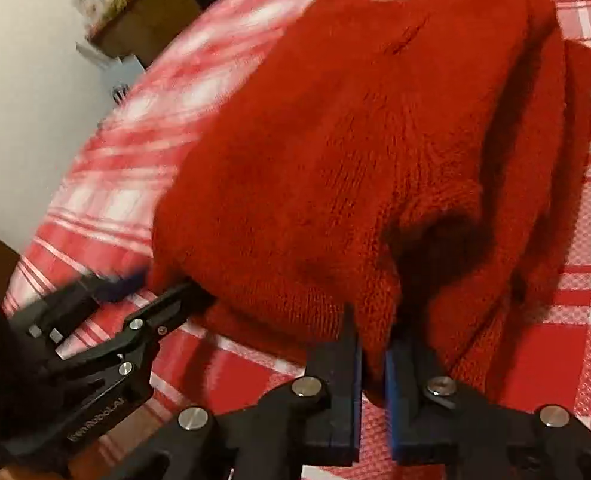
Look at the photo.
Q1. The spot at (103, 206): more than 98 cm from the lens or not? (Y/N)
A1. N

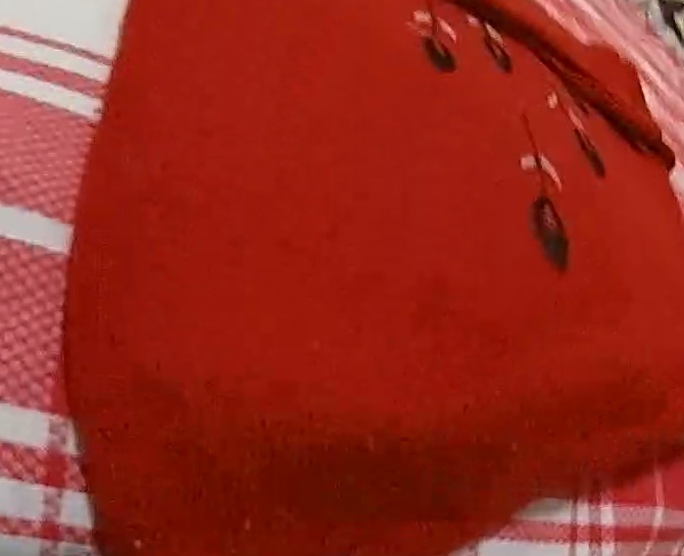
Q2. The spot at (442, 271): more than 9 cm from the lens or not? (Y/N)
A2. Y

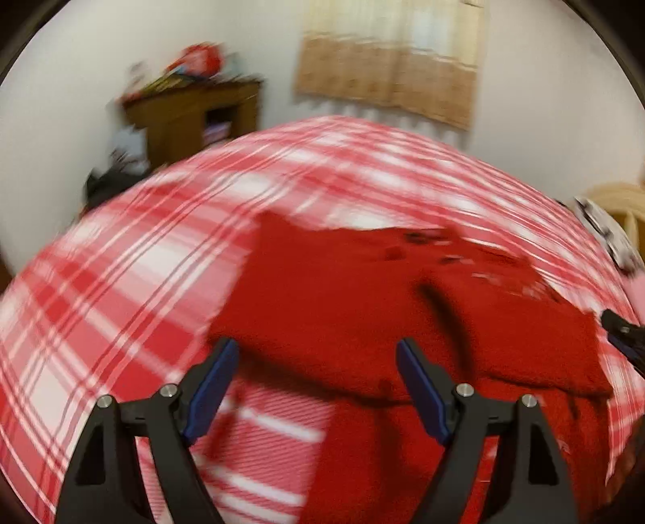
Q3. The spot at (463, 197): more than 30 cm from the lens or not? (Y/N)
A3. Y

